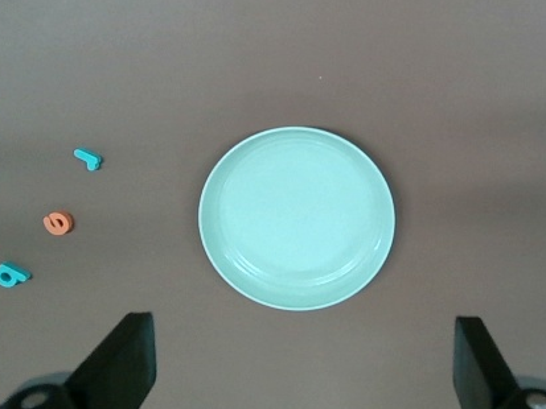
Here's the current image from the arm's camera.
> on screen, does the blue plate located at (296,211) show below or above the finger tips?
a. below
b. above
b. above
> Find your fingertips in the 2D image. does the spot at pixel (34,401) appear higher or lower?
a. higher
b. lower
b. lower
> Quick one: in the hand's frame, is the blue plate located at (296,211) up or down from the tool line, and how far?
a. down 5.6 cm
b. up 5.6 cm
a. down 5.6 cm
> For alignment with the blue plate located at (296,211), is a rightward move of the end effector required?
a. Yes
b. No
b. No
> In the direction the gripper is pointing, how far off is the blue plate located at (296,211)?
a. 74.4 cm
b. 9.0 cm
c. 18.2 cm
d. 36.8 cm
d. 36.8 cm
